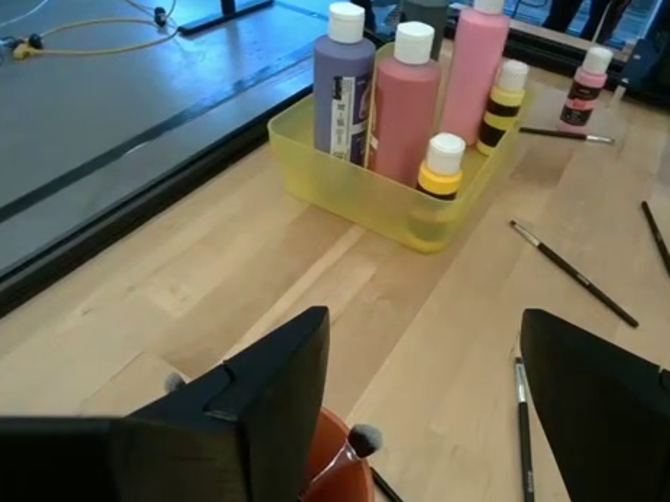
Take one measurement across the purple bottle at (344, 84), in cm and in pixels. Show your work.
Physical size ~ 4.6 cm
Opposite edges: (314, 84), (371, 84)
Size in pixels = 371 - 314 = 57 px
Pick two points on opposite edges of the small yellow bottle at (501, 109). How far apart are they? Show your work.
Physical size ~ 10.3 cm
Opposite edges: (485, 154), (520, 62)
Size in pixels = sqrt((520 - 485)**2 + (154 - 62)**2) = 98 px
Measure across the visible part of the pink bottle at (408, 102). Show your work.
Physical size ~ 4.6 cm
Opposite edges: (375, 98), (434, 106)
Size in pixels = sqrt((434 - 375)**2 + (106 - 98)**2) = 60 px
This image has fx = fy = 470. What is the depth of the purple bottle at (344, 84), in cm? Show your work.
Depth = focal length * physical size / size in pixels = 470 * 4.6 / 57 = 37.9 cm
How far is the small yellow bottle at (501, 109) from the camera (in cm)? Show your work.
Depth = focal length * physical size / size in pixels = 470 * 10.3 / 98 = 49.4 cm
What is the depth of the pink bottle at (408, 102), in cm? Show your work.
Depth = focal length * physical size / size in pixels = 470 * 4.6 / 60 = 36.0 cm
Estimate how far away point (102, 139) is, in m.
1.865
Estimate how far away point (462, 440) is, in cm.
29.4
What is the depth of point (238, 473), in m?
0.057
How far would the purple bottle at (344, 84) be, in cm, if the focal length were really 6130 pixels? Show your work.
Depth = focal length * physical size / size in pixels = 6130 * 4.6 / 57 = 494.7 cm
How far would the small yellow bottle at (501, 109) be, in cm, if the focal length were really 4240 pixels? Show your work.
Depth = focal length * physical size / size in pixels = 4240 * 10.3 / 98 = 445.6 cm
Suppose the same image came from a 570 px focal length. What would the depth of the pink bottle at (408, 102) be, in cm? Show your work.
Depth = focal length * physical size / size in pixels = 570 * 4.6 / 60 = 43.7 cm
